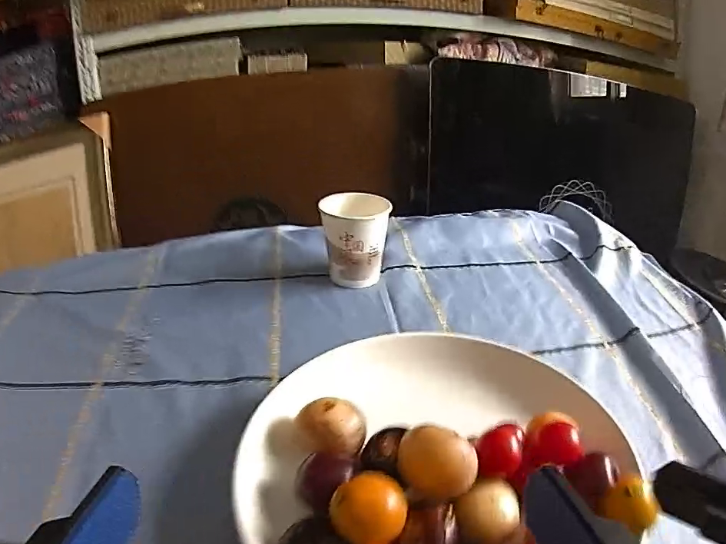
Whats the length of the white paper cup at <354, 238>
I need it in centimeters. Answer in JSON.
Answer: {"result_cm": 10.4}
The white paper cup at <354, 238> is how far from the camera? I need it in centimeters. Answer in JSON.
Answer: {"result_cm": 45.5}
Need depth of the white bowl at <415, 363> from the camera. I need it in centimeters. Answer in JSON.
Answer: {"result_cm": 36.4}
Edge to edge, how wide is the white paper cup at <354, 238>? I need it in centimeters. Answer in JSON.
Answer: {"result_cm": 6.3}
